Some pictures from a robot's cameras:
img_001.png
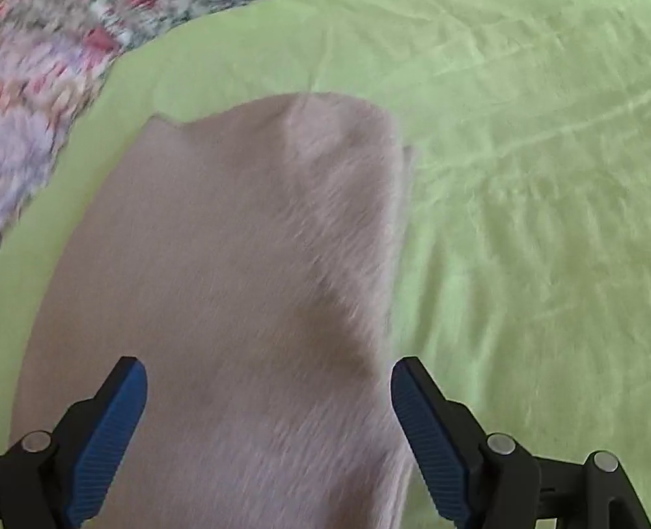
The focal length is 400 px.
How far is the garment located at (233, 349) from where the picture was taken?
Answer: About 163 mm.
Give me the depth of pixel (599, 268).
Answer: About 163 mm.
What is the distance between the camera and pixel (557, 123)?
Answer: About 219 mm.
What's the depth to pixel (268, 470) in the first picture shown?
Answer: About 135 mm.
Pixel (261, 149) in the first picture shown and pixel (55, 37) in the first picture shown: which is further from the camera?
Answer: Pixel (55, 37) in the first picture shown.
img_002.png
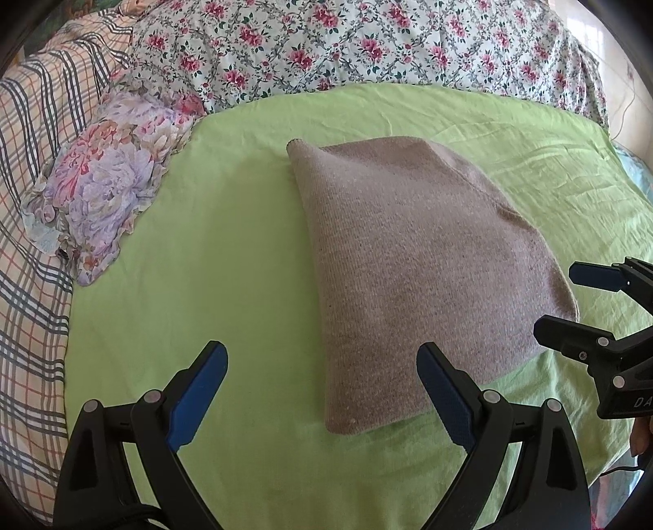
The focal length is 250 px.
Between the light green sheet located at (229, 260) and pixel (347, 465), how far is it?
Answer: About 248 mm.
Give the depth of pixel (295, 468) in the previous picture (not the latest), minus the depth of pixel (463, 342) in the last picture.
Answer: -21 mm.
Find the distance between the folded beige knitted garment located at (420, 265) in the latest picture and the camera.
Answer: About 183 mm.
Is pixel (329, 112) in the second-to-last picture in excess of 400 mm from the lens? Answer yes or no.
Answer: No.
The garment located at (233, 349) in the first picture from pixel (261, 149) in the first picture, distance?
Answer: About 120 mm.
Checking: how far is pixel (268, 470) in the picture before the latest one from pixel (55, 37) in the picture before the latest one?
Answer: About 694 mm.
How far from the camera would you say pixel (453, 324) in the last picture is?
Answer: About 160 mm.
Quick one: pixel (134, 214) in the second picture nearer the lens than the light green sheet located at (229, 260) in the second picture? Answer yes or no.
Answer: No.
